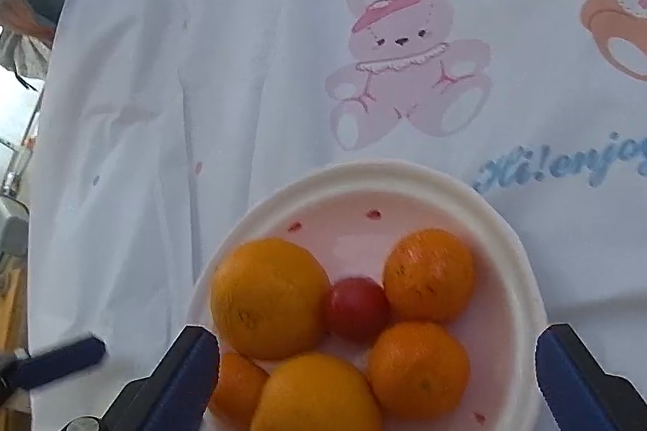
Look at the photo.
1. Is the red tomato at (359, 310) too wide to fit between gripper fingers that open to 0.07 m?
no
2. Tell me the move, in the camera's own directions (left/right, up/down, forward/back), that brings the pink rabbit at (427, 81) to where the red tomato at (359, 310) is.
left: 0.039 m, then down: 0.123 m, then back: 0.068 m
